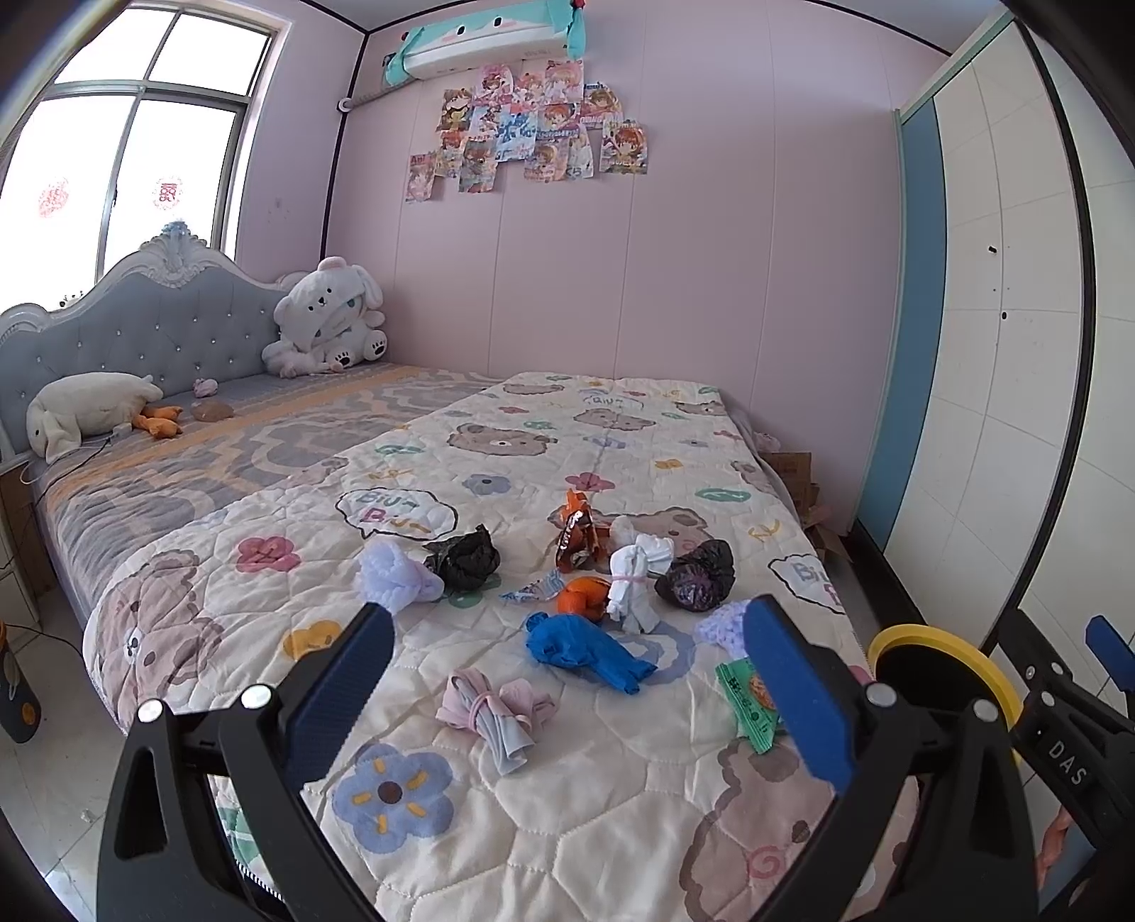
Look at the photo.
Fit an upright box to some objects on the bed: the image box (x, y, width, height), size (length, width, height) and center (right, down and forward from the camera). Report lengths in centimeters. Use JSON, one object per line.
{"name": "pink and grey cloth", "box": [436, 669, 121, 106], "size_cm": [6.7, 6.6, 3.4], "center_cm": [-4.2, 16.3, 25.0]}
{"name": "blue cloth", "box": [525, 613, 132, 81], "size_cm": [12.0, 5.5, 2.6], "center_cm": [0.7, 14.9, 32.2]}

